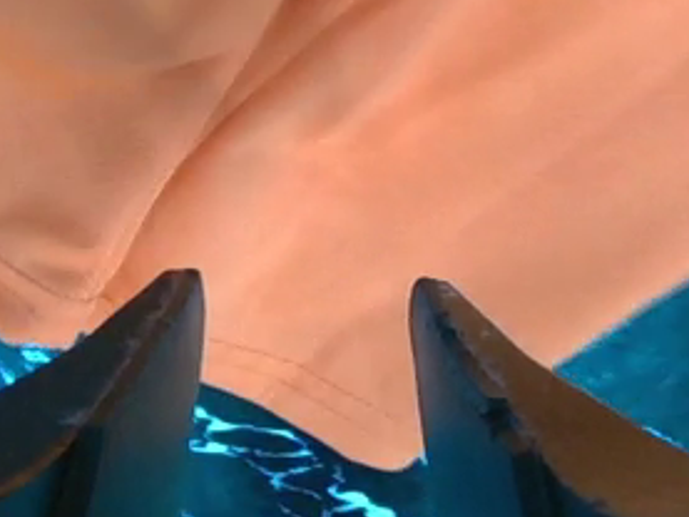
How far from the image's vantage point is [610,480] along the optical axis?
7.5 cm

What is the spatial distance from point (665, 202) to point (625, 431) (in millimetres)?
122

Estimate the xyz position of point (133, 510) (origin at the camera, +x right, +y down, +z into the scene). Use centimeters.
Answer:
(-2.1, 2.4, 9.6)

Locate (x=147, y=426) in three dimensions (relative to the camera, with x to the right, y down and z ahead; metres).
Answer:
(-0.020, 0.017, 0.102)

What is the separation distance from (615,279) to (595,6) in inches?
3.19

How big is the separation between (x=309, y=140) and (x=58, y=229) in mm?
53

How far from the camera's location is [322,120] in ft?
0.580

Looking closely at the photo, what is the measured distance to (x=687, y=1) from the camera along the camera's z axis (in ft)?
0.529

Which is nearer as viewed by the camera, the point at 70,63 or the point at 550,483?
the point at 550,483

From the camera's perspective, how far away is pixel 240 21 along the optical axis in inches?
6.22

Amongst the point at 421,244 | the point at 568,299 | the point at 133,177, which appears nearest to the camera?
the point at 133,177

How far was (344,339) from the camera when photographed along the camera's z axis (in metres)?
0.225

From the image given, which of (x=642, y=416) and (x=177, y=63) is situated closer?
(x=177, y=63)

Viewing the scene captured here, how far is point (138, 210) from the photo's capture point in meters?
0.189

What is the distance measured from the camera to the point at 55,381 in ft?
0.320

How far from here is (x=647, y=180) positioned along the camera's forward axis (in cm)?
19.4

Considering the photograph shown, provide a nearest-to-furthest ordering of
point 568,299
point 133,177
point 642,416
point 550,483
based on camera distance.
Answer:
point 550,483, point 133,177, point 568,299, point 642,416

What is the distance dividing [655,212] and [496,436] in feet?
0.430

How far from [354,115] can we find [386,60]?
13mm

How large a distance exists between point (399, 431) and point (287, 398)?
0.108 feet

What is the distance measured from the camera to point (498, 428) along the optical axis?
0.288ft

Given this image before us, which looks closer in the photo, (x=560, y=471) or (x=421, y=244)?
(x=560, y=471)

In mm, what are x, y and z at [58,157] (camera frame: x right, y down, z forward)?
(-53, -19, 177)
